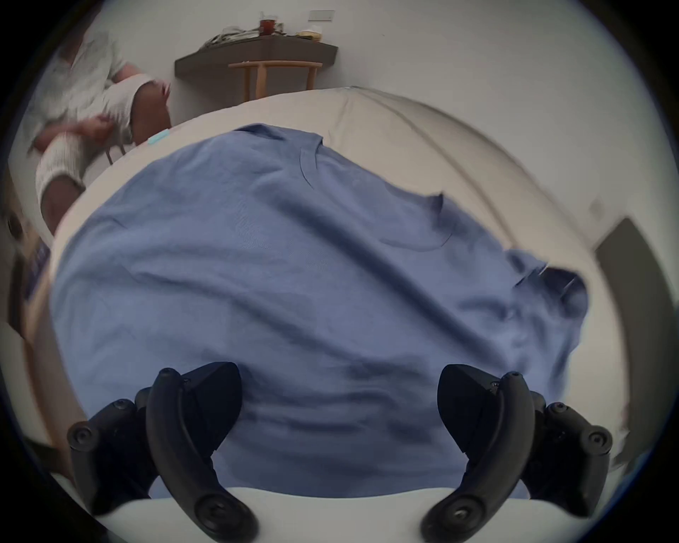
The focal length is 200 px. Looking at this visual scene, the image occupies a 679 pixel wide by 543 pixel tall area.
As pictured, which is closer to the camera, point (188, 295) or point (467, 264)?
point (188, 295)

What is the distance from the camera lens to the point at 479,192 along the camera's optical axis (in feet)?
0.92

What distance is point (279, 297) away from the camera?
13.0cm

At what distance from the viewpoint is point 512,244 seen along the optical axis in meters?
0.21

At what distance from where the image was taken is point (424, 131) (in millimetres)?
420

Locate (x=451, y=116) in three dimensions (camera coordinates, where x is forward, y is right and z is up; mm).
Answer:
(806, 640, 899)

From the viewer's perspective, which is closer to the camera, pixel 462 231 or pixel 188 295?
pixel 188 295

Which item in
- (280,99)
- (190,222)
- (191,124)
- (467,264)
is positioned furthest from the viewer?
(280,99)

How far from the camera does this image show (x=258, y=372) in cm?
10.8

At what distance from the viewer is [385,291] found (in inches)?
5.86

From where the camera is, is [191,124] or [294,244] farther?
[191,124]

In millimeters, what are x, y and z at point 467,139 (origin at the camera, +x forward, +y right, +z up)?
(586, 514, 535)

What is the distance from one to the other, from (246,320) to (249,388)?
0.04m

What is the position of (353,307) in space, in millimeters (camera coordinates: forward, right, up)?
(139, 9, -25)

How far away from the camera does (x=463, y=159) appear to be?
0.37m

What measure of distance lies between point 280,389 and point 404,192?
0.755 ft

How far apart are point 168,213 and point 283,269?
135 millimetres

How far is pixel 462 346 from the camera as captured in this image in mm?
139

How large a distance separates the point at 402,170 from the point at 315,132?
0.15m

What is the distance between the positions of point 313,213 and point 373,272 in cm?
6.8

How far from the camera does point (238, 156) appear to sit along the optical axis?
17.6cm

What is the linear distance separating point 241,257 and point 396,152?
280 mm

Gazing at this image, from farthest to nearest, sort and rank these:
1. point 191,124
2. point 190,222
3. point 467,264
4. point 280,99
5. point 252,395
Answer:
point 280,99, point 191,124, point 467,264, point 190,222, point 252,395
